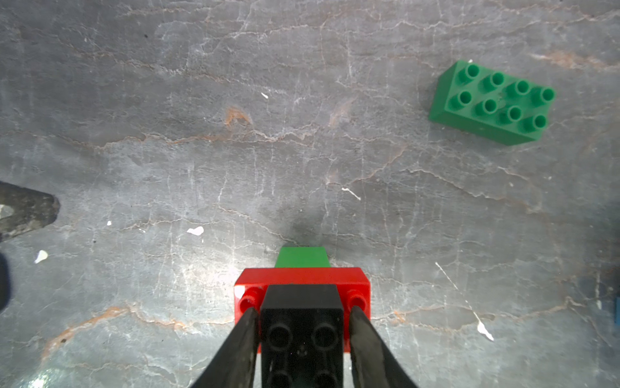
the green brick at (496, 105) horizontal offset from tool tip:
Right by 4.6 inches.
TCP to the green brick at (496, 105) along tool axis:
3.1 inches.
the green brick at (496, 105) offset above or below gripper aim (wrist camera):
Up by 2.9 inches.
